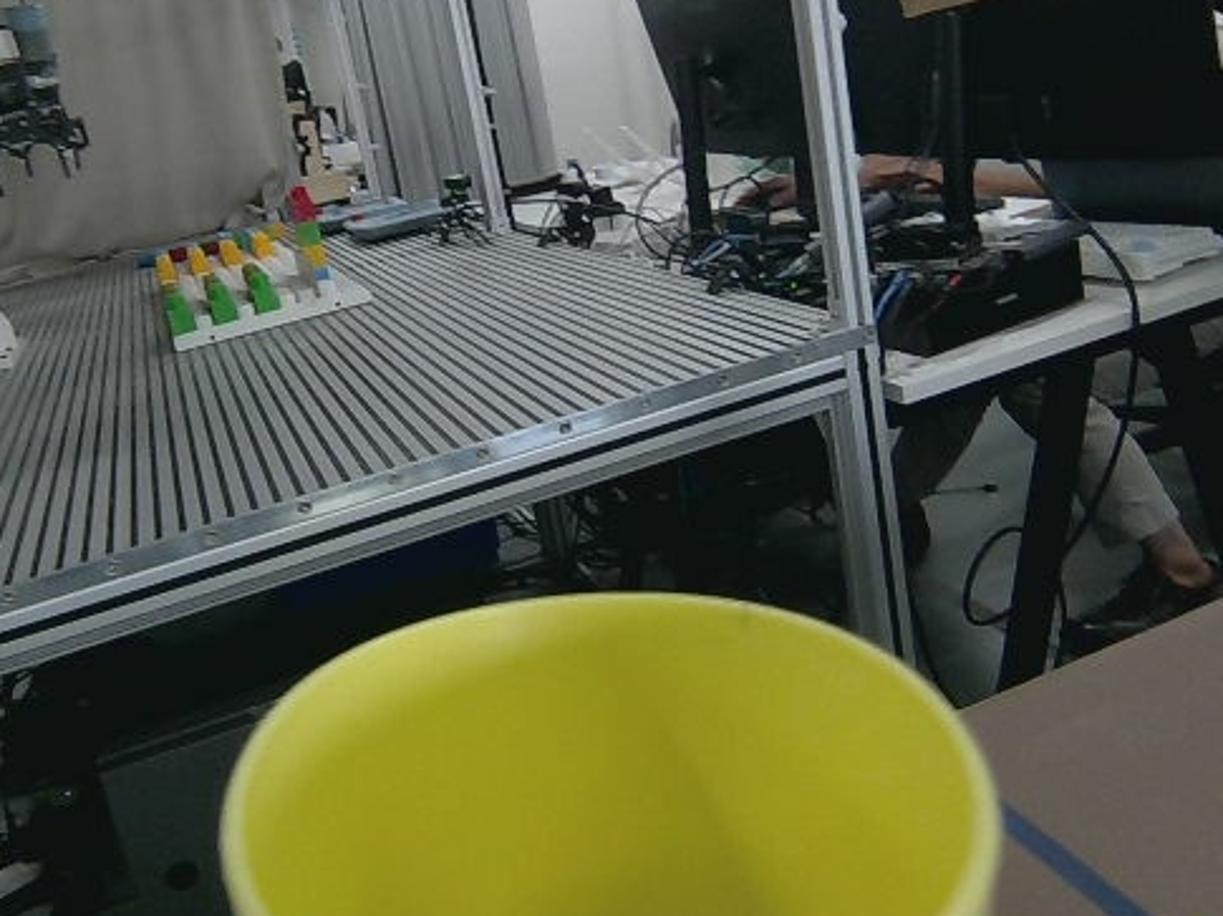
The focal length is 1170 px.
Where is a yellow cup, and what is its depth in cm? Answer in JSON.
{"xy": [593, 773], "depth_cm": 14.9}
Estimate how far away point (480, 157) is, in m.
2.179
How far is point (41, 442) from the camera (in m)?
1.353
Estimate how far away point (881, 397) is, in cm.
115.0
